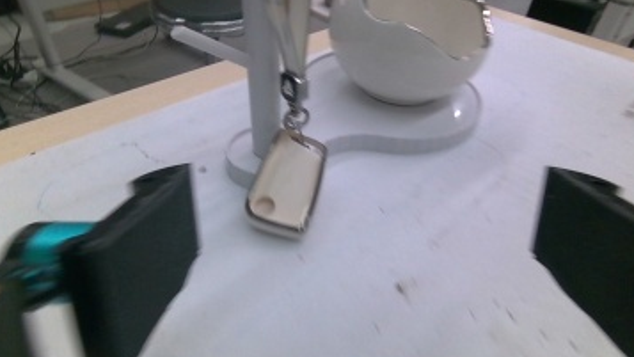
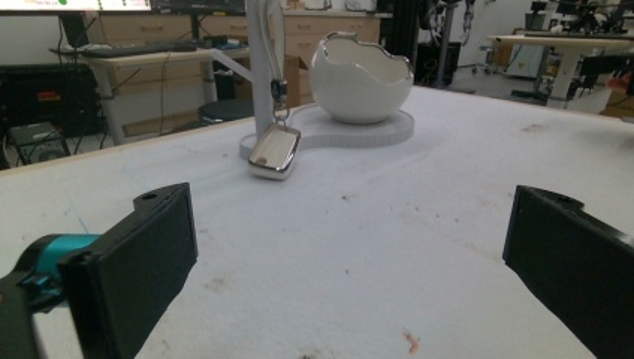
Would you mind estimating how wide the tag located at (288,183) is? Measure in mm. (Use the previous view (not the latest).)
~39mm
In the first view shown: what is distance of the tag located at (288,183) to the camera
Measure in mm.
~241mm
